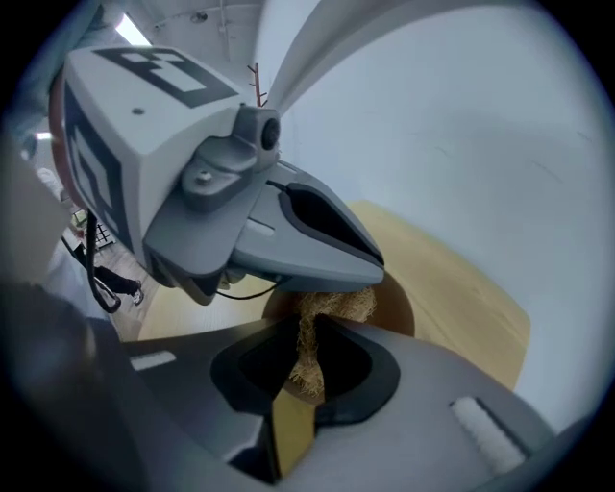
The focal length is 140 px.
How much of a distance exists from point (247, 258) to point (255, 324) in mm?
35

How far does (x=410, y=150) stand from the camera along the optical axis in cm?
28.6

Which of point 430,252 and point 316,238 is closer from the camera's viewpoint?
point 316,238

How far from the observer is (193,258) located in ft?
0.158

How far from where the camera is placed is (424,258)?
0.242 metres

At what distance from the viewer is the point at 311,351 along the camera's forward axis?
80 mm

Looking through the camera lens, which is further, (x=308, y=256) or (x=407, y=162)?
(x=407, y=162)

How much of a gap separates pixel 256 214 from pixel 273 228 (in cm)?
1.2

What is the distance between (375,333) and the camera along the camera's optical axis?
0.189 feet

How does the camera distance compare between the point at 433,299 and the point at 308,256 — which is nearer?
the point at 308,256

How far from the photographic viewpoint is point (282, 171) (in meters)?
0.111

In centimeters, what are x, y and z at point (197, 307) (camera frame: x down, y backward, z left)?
(9.1, -16.6, 15.7)

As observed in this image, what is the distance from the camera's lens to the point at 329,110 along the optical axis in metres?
0.530

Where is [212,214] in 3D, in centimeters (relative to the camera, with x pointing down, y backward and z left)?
(-1.3, -6.0, 4.5)

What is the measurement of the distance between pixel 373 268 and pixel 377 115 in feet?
1.608

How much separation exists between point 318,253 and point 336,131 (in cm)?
67.9

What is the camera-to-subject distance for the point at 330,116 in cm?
54.0

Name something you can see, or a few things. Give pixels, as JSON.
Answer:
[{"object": "bowl", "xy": [396, 314]}]
